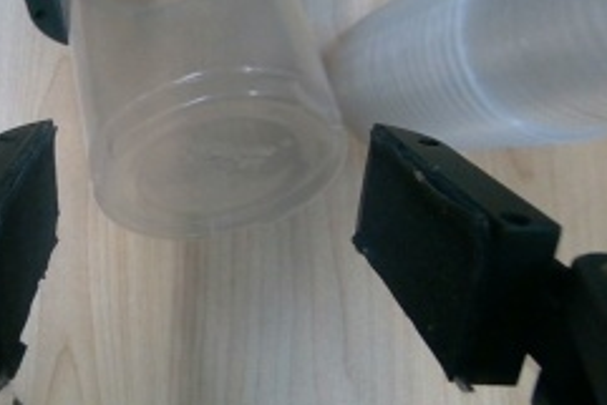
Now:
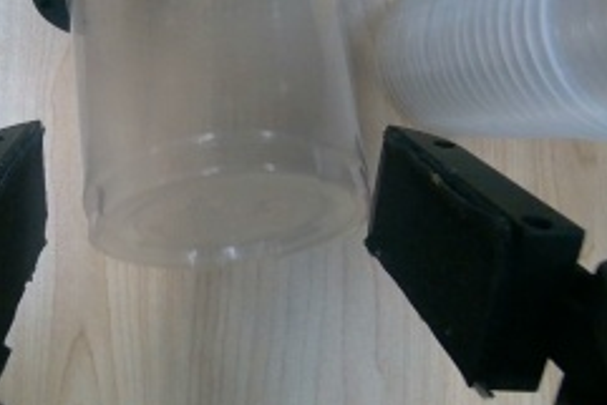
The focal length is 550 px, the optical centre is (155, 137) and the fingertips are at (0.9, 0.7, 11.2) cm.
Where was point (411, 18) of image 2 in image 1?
[358, 49]
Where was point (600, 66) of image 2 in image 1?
[509, 83]
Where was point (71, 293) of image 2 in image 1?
[57, 307]
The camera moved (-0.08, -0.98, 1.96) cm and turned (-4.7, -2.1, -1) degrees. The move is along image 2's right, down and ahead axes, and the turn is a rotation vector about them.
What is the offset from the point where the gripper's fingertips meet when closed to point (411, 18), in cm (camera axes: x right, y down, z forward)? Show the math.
Same point in image 1: (358, 49)
Lens distortion: small
With the camera's turn undone = (358, 49) rotated by (4.7, 2.1, 1) degrees = (387, 4)
Disparity in x = 387 - 411 = -24 px
Pixels from centre = 387 - 155 = 232 px
Depth = (focal length · move right - pixels from centre · move ahead) / disparity = (550 · (-0.08) - 232 · 1.96) / (-24) = (-44 - 454.72) / (-24) = -498.72 / (-24) = 20.8 cm
Right of the camera = (x - centre x) · depth / focal length = (411 - 155) · 20.8 / 550 = 9.7 cm
Down from the camera = (y - centre y) · depth / focal length = (18 - 137) · 20.8 / 550 = -4.5 cm
From the fingertips = (right, down, depth) - fingertips = (9.7, -4.5, 20.8) - (0.9, 0.7, 11.2) = (8.8, -5.2, 9.6) cm
If I closed now, would that point be between the fingertips? no
